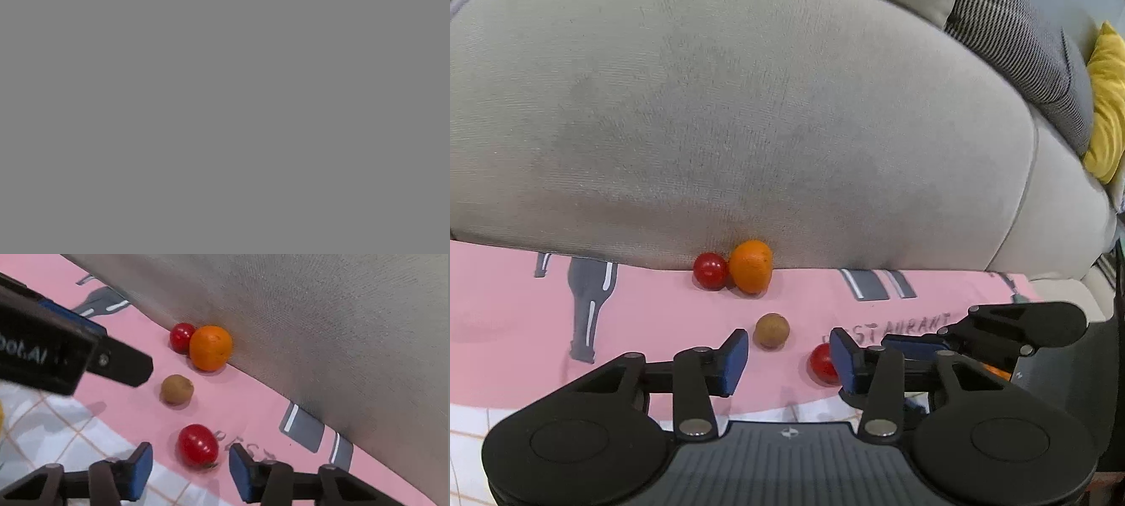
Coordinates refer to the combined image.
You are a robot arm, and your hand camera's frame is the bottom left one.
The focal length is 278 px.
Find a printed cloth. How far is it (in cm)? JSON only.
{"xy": [57, 283], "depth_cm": 30.0}
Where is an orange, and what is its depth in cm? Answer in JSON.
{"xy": [211, 347], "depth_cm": 25.5}
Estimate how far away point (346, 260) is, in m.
0.188
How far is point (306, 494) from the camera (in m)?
0.085
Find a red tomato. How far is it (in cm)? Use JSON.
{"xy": [198, 446], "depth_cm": 19.6}
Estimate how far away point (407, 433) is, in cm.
20.6
